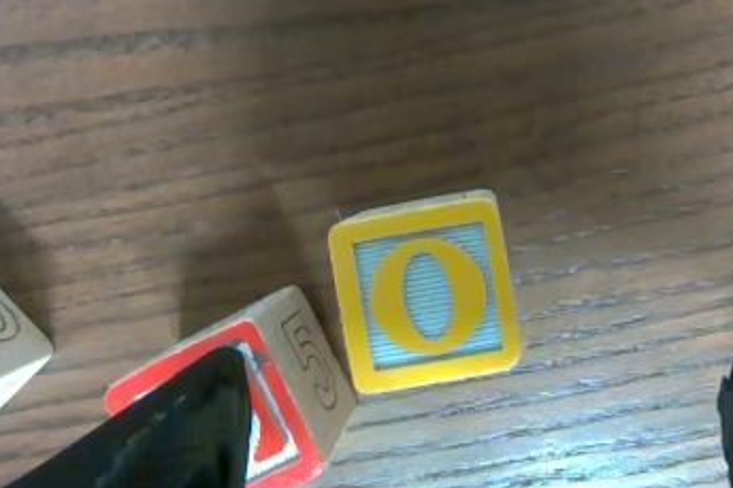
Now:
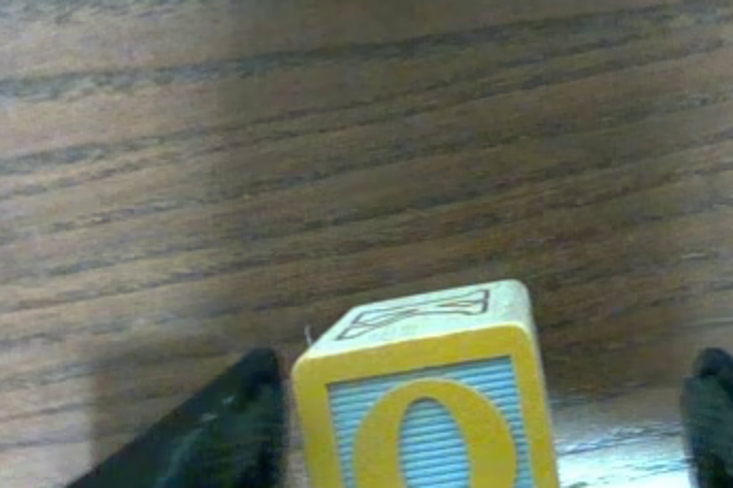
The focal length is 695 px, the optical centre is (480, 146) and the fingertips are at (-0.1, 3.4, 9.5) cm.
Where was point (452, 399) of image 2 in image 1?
[442, 254]
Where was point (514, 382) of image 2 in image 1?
[485, 241]
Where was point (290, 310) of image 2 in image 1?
[315, 215]
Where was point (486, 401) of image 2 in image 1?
[466, 255]
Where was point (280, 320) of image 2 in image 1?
[307, 224]
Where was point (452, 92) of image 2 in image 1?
[439, 48]
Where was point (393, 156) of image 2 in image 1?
[393, 97]
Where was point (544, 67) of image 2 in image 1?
[508, 29]
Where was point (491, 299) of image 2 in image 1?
[468, 195]
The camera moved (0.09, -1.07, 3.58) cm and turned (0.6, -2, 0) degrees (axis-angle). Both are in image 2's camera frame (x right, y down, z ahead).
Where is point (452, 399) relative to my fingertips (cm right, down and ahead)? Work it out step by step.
Match in image 1: (442, 254)
Lens distortion: small
Corrected for the turn = (442, 254) rotated by (-0.6, 2, 0) degrees = (466, 261)
Parallax in y = 261 − 399 = -138 px
Pixels from centre = 261 − 146 = 115 px
Depth = (focal length × move down − pixels from centre × move ahead) / parallax = (695 × (-1.07) − 115 × 3.58) / (-138) = (-743.65 − 411.7) / (-138) = -1155.35 / (-138) = 8.4 cm
Right of the camera = (x − centre x) × depth / focal length = (452 − 480) × 8.4 / 695 = -0.3 cm
Down from the camera = (y − centre y) × depth / focal length = (399 − 146) × 8.4 / 695 = 3.1 cm
Offset = (right, down, depth) − fingertips = (-0.3, 3.1, 8.4) − (-0.1, 3.4, 9.5) = (-0.2, -0.3, -1.1) cm
Would closing now pinch that exact spot? yes
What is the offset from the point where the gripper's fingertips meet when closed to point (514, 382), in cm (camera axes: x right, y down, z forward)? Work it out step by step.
Match in image 1: (485, 241)
Lens distortion: small
Corrected for the turn = (485, 241) rotated by (-0.6, 2, 0) degrees = (509, 249)
Parallax in y = 249 − 382 = -133 px
Pixels from centre = 249 − 146 = 103 px
Depth = (focal length × move down − pixels from centre × move ahead) / parallax = (695 × (-1.07) − 103 × 3.58) / (-133) = (-743.65 − 368.74) / (-133) = -1112.39 / (-133) = 8.4 cm
Right of the camera = (x − centre x) × depth / focal length = (514 − 480) × 8.4 / 695 = 0.4 cm
Down from the camera = (y − centre y) × depth / focal length = (382 − 146) × 8.4 / 695 = 2.9 cm
Offset = (right, down, depth) − fingertips = (0.4, 2.9, 8.4) − (-0.1, 3.4, 9.5) = (0.5, -0.5, -1.1) cm
Would closing now pinch that exact spot? yes
